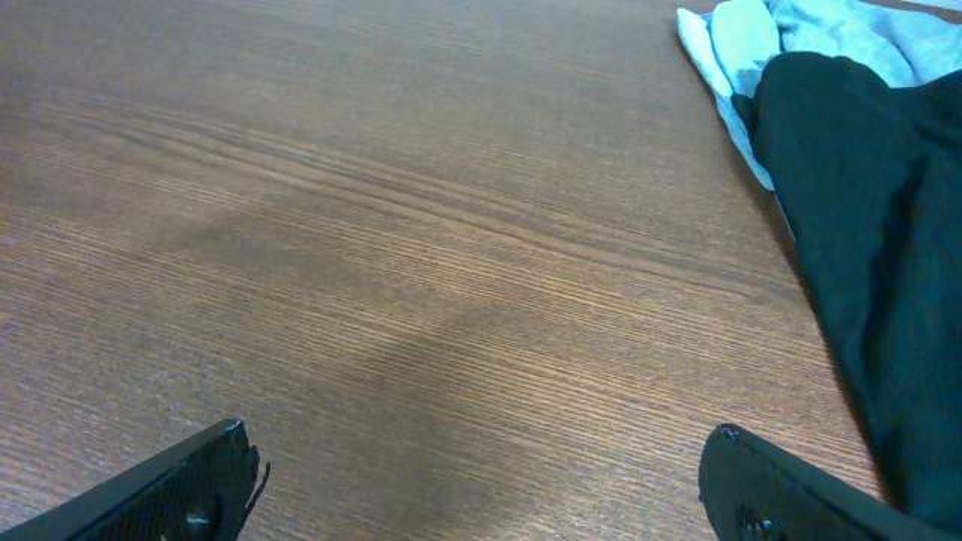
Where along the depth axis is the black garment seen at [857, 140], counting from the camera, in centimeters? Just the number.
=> 28.2
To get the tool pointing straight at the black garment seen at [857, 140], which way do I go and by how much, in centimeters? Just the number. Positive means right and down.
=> (22.1, -2.3)
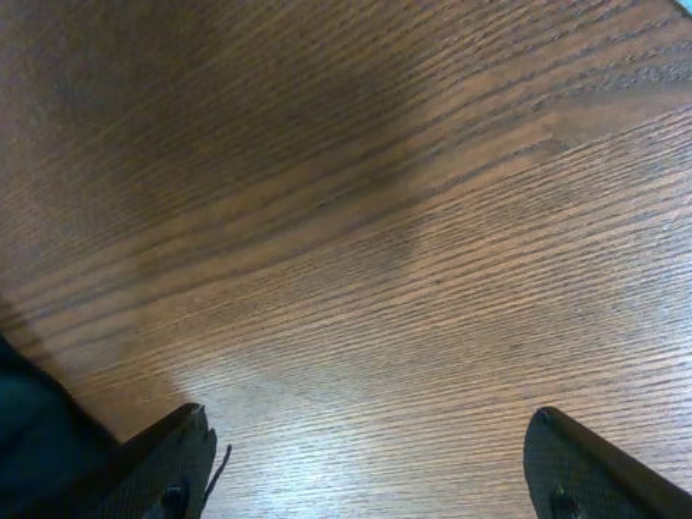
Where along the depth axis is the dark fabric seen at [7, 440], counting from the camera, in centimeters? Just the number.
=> 22.4
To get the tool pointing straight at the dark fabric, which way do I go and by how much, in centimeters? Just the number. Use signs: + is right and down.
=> (-17.4, 10.2)
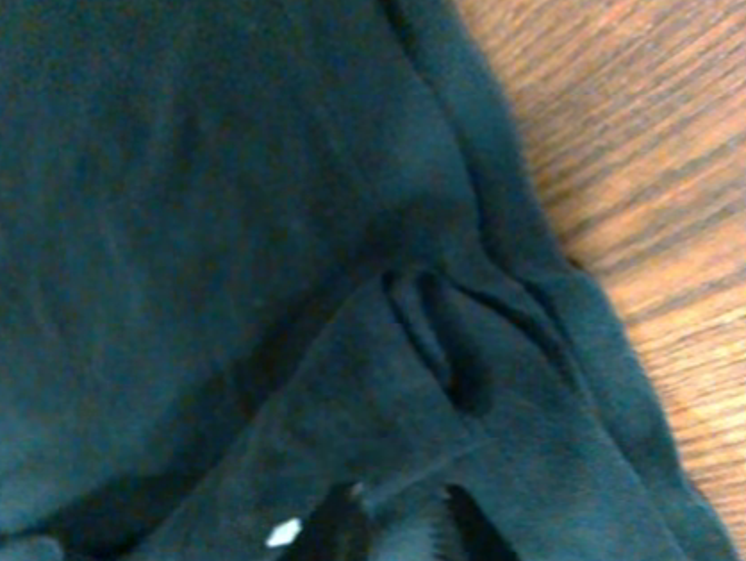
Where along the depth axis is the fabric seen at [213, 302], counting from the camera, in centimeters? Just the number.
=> 15.3
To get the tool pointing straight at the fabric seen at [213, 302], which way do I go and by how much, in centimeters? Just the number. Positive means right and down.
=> (-4.9, -0.7)
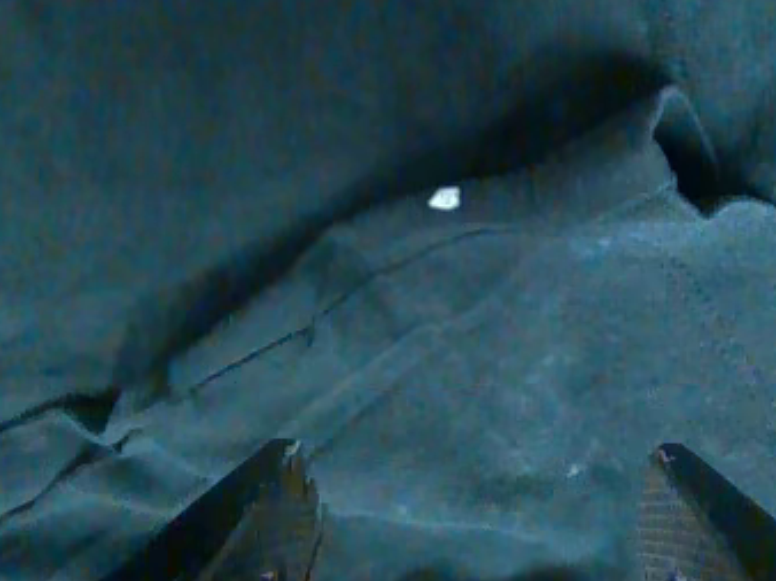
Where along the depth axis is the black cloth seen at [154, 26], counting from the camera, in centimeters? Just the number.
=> 16.8
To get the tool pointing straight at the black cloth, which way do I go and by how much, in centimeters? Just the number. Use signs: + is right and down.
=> (-7.2, -3.9)
